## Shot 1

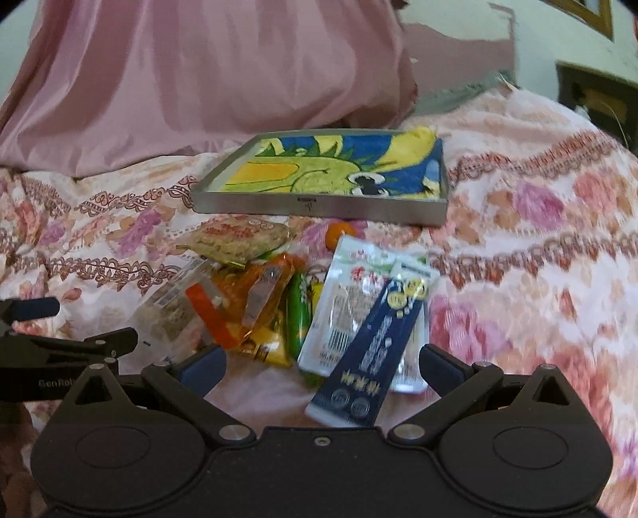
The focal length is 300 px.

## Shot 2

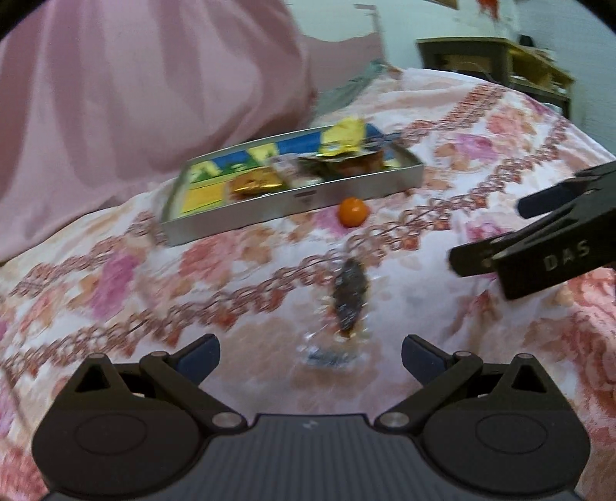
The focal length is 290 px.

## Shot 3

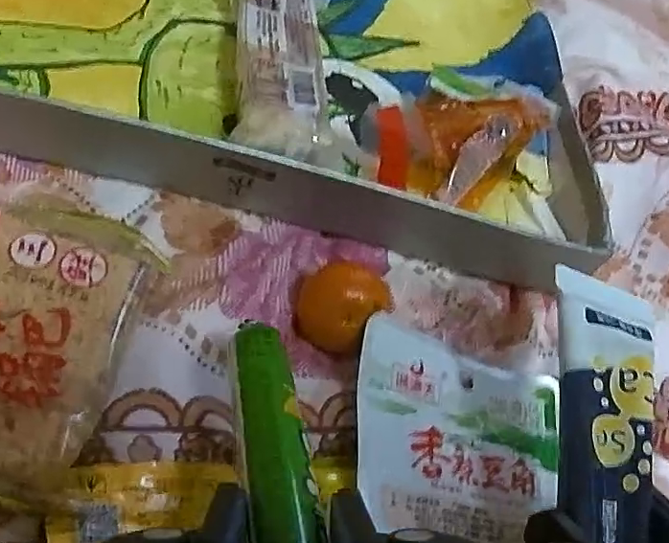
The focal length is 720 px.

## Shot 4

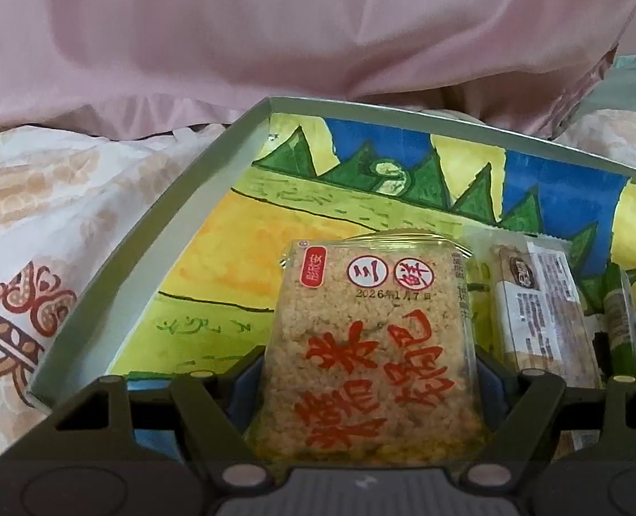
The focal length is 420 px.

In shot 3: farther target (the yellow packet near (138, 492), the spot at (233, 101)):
The spot at (233, 101).
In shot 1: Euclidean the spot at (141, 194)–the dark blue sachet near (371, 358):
495 mm.
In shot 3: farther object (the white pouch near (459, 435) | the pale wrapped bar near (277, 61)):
The pale wrapped bar.
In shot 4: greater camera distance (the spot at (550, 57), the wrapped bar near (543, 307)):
The spot at (550, 57).
